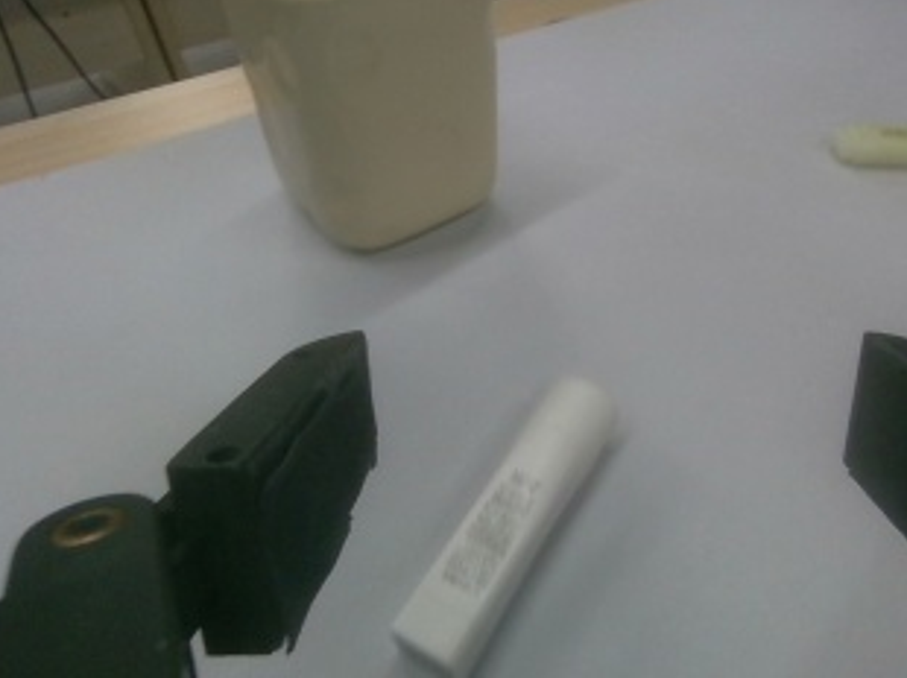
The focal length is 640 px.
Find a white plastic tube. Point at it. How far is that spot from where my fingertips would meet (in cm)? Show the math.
Where the fingertips would meet: pixel (601, 369), depth ≈ 11.4 cm
White plastic tube: pixel (454, 609), depth ≈ 15.5 cm
Forward = object depth - fingertip depth = 15.5 - 11.4 = 4.1 cm
Right of the fingertips ≈ -3.2 cm
Down from the fingertips ≈ 6.2 cm
Total distance = √(forward² + right² + down²) = √(4.1² + (-3.2)² + 6.2²) = 8.1 cm
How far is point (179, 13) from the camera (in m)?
1.244
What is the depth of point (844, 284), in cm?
27.2
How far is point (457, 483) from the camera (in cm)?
20.0
